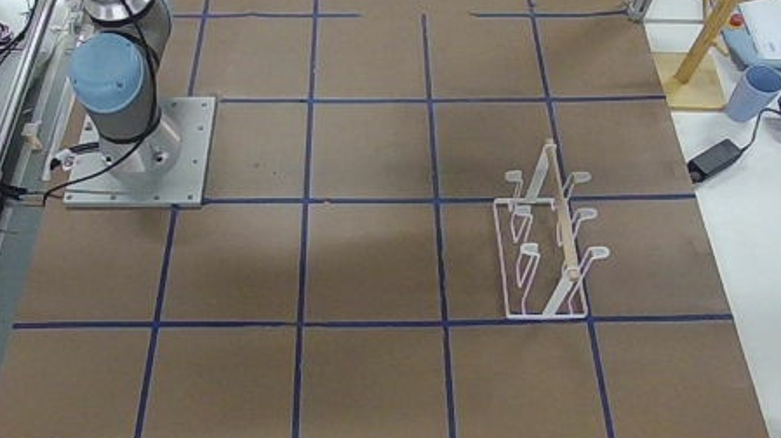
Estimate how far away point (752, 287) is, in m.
1.173
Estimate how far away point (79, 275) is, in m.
1.111
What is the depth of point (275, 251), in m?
1.133
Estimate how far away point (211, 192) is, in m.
1.191
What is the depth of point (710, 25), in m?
1.271
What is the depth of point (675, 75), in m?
1.405
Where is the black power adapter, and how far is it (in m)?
(715, 157), 1.292 m
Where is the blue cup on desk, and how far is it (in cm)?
(759, 84), 130.9 cm
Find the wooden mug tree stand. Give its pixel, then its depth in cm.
(696, 82), 139.6 cm
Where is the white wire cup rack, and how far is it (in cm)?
(545, 263), 111.4 cm
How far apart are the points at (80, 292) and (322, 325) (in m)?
0.416
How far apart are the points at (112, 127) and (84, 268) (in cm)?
25.0
